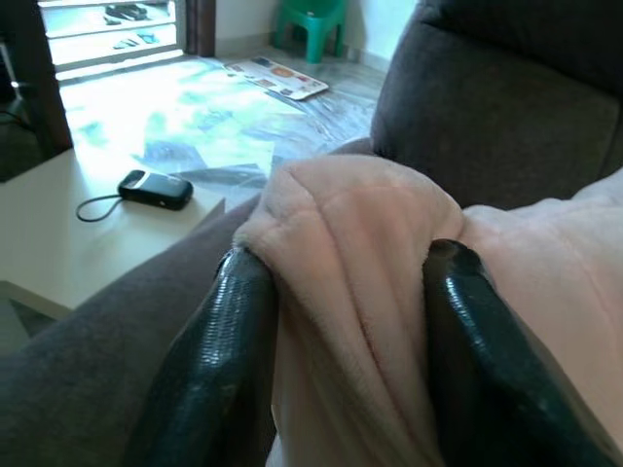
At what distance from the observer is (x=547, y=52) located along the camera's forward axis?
0.457 m

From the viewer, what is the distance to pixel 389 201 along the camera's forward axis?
0.086 meters

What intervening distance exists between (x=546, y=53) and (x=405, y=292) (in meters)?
0.510

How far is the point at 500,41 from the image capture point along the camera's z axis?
18.83 inches

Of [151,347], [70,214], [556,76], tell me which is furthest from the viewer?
[70,214]

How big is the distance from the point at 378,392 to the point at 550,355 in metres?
0.029

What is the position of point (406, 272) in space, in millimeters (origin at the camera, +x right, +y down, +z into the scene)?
(18, 8, 78)

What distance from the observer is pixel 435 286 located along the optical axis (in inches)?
2.83

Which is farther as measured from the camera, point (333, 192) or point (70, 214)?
point (70, 214)

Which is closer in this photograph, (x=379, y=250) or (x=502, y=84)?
(x=379, y=250)

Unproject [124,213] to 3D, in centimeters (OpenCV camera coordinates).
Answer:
(-34.8, -3.1, 72.0)

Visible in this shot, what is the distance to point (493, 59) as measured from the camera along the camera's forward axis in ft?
1.583

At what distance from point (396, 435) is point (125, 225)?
2.362 ft

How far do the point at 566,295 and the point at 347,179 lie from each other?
0.207 feet

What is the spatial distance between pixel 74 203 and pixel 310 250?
2.550ft

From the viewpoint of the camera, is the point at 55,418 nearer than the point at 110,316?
Yes

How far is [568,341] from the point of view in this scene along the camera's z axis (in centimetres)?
9.3

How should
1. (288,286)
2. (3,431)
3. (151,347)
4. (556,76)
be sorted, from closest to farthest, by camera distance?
(288,286), (3,431), (151,347), (556,76)

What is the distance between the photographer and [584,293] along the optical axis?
0.321ft

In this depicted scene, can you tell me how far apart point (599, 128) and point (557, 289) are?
45.9 cm

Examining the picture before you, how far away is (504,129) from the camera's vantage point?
0.474 meters

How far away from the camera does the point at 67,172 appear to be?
2.558 feet

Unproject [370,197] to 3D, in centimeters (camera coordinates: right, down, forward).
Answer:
(1.2, -0.7, 8.5)
